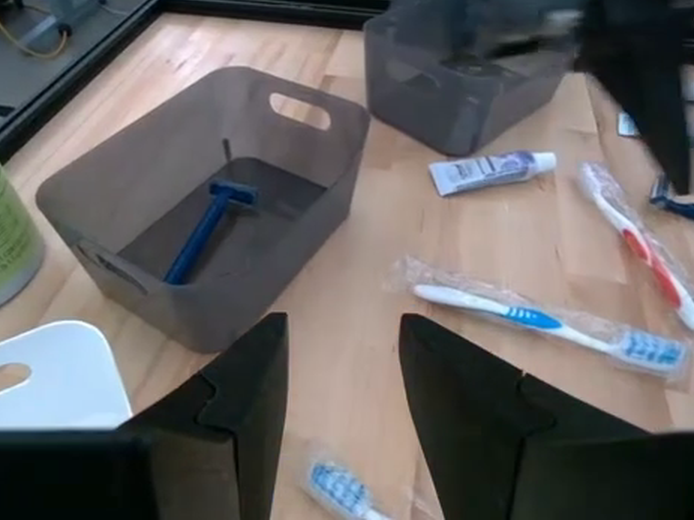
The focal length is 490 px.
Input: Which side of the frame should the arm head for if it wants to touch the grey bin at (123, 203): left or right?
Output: left
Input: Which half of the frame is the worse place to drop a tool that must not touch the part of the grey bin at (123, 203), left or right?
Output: left
